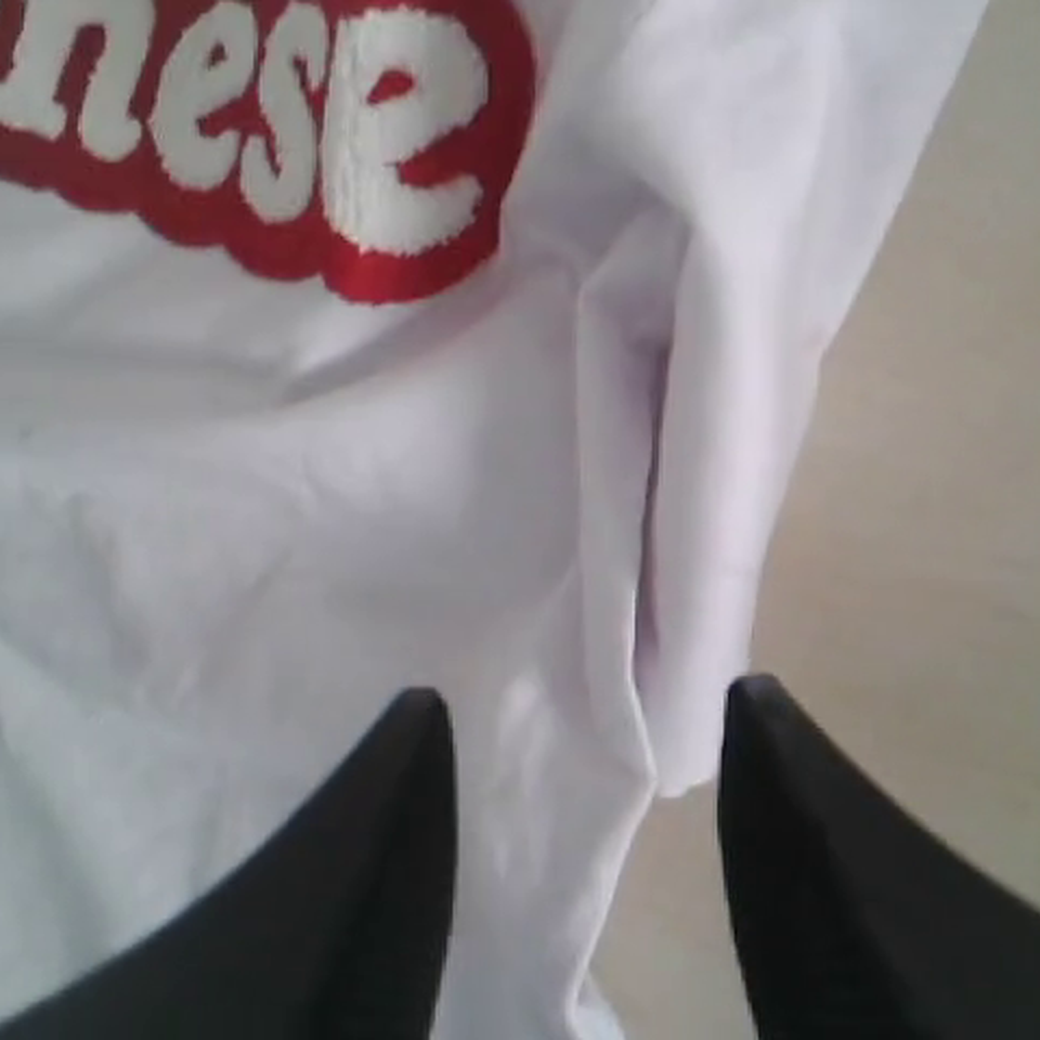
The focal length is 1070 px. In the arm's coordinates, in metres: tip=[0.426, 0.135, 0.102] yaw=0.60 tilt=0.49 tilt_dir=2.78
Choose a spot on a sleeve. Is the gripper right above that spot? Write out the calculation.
Sleeve: at (733, 434)
Going straight down, the gripper lands at: (722, 669)
Offset right in the image: about 0.002 m
Offset up in the image: about 0.046 m
Image right, in the arm's axes = (cos(yaw), sin(yaw)) = (cos(0.60), sin(0.60)) = (0.825, 0.565)
Image up, in the arm's axes = (-sin(yaw), cos(yaw)) = (-0.565, 0.825)
Move = offset right * image right + offset up * image up = 0.002 * (0.825, 0.565) + 0.046 * (-0.565, 0.825) = (-0.024, 0.039) m
New position = tip + move = (0.426, 0.135) + (-0.024, 0.039) = (0.402, 0.174) m
Distance to move = sqrt((-0.024)^2 + 0.039^2) = 0.046 m
Lined up (within 0.02 m)? 0.046 >= 0.02, so no
